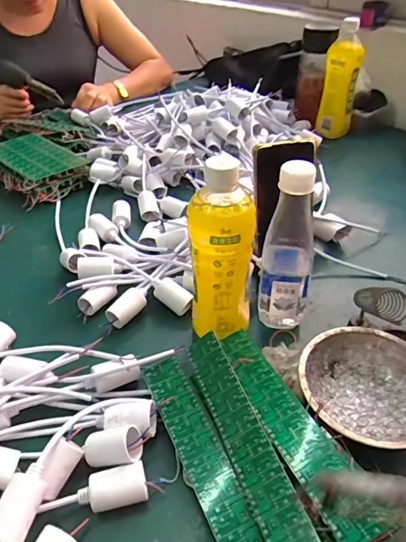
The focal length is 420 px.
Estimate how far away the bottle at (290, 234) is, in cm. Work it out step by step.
Opposite edges: (298, 160), (279, 330)
Physical size: about 18.1 cm
Size in pixels = sqrt((298 - 279)^2 + (330 - 160)^2) = 171 px
Distance from the camera = focal length * physical size / size in pixels = 420 * 18.1 / 171 = 44.5 cm
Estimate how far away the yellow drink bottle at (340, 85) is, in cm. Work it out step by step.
Opposite edges: (352, 16), (332, 139)
Physical size: about 25.3 cm
Size in pixels = sqrt((352 - 332)^2 + (139 - 16)^2) = 125 px
Distance from the camera = focal length * physical size / size in pixels = 420 * 25.3 / 125 = 85.0 cm
